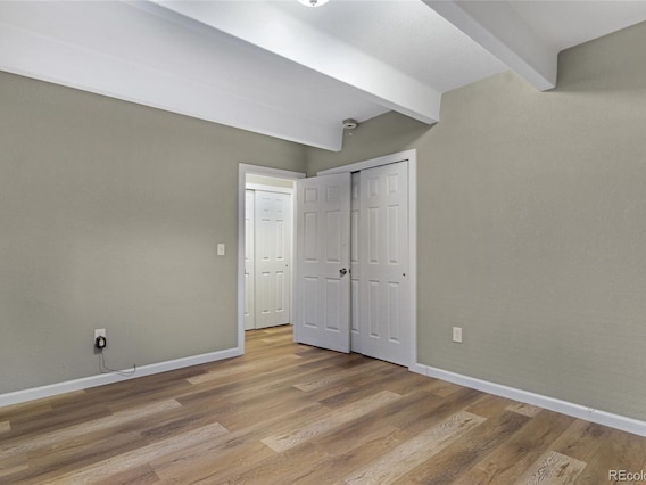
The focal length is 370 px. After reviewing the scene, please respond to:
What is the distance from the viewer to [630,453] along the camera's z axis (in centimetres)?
211

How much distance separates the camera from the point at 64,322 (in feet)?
9.76

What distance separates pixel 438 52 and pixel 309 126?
163 centimetres

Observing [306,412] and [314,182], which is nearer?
[306,412]

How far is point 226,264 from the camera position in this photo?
13.2 ft

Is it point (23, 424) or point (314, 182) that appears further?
point (314, 182)

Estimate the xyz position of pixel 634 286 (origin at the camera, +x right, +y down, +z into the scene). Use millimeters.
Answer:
(1953, 275, 2359)

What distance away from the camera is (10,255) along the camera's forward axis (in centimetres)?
275

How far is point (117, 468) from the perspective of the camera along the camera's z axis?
6.43 ft

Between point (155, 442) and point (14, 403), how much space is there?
1388 mm

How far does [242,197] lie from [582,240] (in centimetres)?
313

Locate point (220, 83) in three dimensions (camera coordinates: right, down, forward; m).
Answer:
(-0.89, -1.37, 3.21)

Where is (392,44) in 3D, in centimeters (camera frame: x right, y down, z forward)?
(49, -138, 261)

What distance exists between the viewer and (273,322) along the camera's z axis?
5698 millimetres

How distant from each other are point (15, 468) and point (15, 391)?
105cm

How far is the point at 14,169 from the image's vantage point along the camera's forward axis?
2.76 metres

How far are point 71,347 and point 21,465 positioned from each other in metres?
1.15

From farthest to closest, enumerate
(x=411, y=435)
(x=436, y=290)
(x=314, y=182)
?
(x=314, y=182) → (x=436, y=290) → (x=411, y=435)

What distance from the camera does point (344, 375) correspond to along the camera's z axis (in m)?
3.44

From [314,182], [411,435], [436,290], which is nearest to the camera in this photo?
[411,435]

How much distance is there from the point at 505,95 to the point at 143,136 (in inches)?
125

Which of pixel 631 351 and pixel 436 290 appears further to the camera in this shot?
pixel 436 290

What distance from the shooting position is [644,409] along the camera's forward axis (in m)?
2.32
